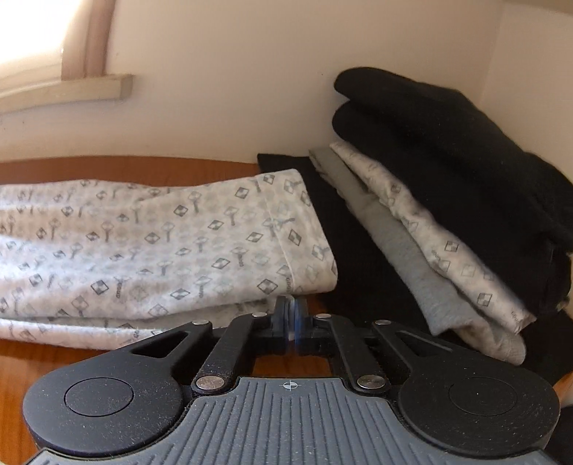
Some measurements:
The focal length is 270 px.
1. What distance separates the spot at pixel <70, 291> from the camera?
about 5.1in
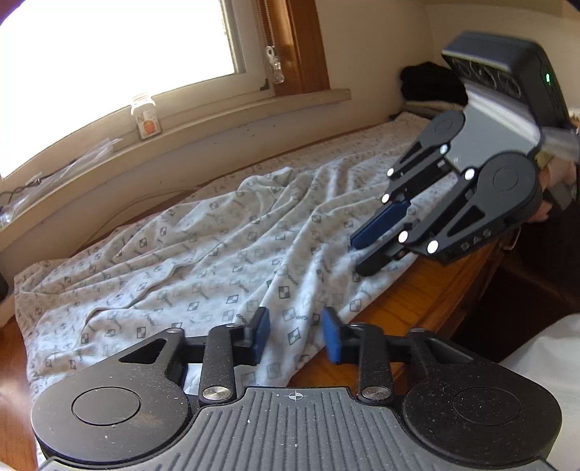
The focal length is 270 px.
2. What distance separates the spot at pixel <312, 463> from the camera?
about 1.6in
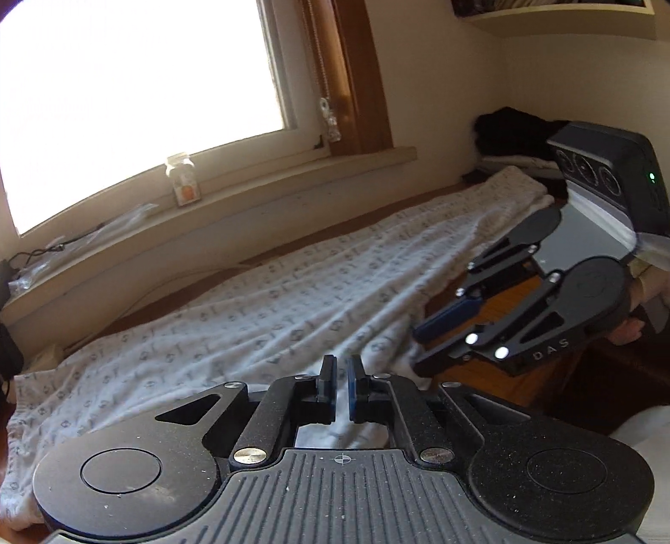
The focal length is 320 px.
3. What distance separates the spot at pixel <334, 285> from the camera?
about 13.5in
